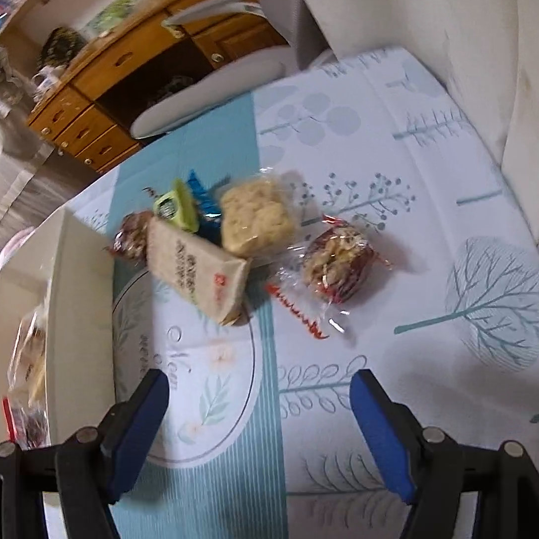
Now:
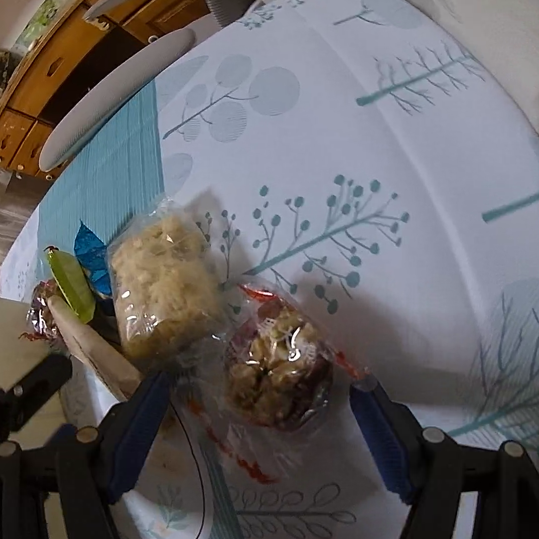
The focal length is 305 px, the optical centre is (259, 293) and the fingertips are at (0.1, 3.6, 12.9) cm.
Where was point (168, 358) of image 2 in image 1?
[259, 257]
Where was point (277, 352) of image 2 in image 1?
[344, 244]
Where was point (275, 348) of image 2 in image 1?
[343, 242]
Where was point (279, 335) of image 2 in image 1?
[347, 235]
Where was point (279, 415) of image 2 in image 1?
[339, 283]
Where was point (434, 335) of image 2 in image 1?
[427, 259]
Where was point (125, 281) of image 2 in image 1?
[234, 208]
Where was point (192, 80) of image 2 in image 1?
[283, 101]
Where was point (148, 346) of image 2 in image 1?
[247, 246]
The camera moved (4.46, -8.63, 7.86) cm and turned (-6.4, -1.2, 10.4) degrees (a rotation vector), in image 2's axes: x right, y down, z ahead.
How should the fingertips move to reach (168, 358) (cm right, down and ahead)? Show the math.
Same point in image 1: (259, 257)
Lens distortion: small
With the camera's turn undone = (259, 257) rotated by (6.4, 1.2, -10.4) degrees = (256, 222)
Parallax in y = 222 - 358 = -136 px
Pixels from centre = 222 - 293 = -71 px
Depth = (focal length * move down - pixels from centre * move ahead) / parallax = (305 * (-8.63) - (-71) * 7.86) / (-136) = (-2632.15 - (-558.06)) / (-136) = -2074.09 / (-136) = 15.3 cm
Right of the camera ≈ -4.8 cm
Down from the camera ≈ 3.4 cm
Offset = (right, down, depth) - fingertips = (-4.8, 3.4, 15.3) - (0.1, 3.6, 12.9) = (-4.9, -0.2, 2.4) cm
If I closed now, would that point be between the fingertips? no
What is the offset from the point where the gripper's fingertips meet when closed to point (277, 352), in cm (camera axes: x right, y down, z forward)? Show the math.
Same point in image 1: (344, 244)
Lens distortion: small
With the camera's turn undone = (344, 244) rotated by (6.4, 1.2, -10.4) degrees = (340, 192)
Parallax in y = 192 - 352 = -160 px
Pixels from centre = 192 - 293 = -101 px
Depth = (focal length * move down - pixels from centre * move ahead) / parallax = (305 * (-8.63) - (-101) * 7.86) / (-160) = (-2632.15 - (-793.86)) / (-160) = -1838.29 / (-160) = 11.5 cm
Right of the camera = (x - centre x) * depth / focal length = (277 - 259) * 11.5 / 305 = 0.7 cm
Down from the camera = (y - centre y) * depth / focal length = (352 - 293) * 11.5 / 305 = 2.2 cm
Offset = (right, down, depth) - fingertips = (0.7, 2.2, 11.5) - (0.1, 3.6, 12.9) = (0.6, -1.4, -1.4) cm
If I closed now, would that point be between the fingertips? maybe
